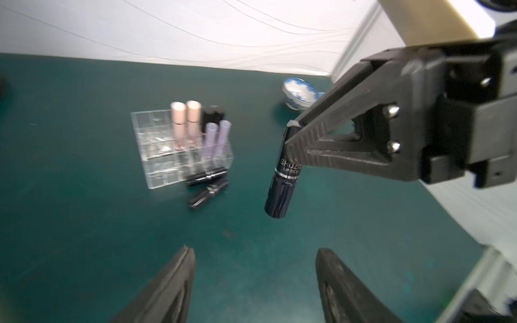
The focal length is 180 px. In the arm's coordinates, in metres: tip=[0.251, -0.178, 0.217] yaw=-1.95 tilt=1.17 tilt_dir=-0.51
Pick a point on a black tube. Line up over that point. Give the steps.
Black tube: pixel (286, 174)
Where the gripper would land: (209, 292)
Error right in the image ≈ 0.022 m
Error up in the image ≈ 0.052 m
Image right, in the arm's axes = (cos(yaw), sin(yaw)) = (cos(-1.95), sin(-1.95)) = (-0.370, -0.929)
Image up, in the arm's axes = (-sin(yaw), cos(yaw)) = (0.929, -0.370)
Move = error right × image right + error up × image up = 0.022 × (-0.370, -0.929) + 0.052 × (0.929, -0.370) = (0.040, -0.040) m
New position = tip + move = (0.251, -0.178) + (0.040, -0.040) = (0.291, -0.218) m
Distance to move = √(0.040² + (-0.040)²) = 0.057 m
Already lined up (within 0.02 m)? 0.057 ≥ 0.02, so no
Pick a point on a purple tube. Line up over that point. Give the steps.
Purple tube: pixel (225, 125)
Where the gripper would land: (209, 292)
Error right in the image ≈ -0.018 m (measured in the arm's xy plane; from this camera angle, the point appears right of the landing spot)
Error up in the image ≈ 0.217 m
Image right, in the arm's axes = (cos(yaw), sin(yaw)) = (cos(-1.95), sin(-1.95)) = (-0.370, -0.929)
Image up, in the arm's axes = (-sin(yaw), cos(yaw)) = (0.929, -0.370)
Move = error right × image right + error up × image up = -0.018 × (-0.370, -0.929) + 0.217 × (0.929, -0.370) = (0.208, -0.064) m
New position = tip + move = (0.251, -0.178) + (0.208, -0.064) = (0.459, -0.242) m
Distance to move = √(0.208² + (-0.064)²) = 0.218 m
Already lined up (within 0.02 m)? 0.218 ≥ 0.02, so no
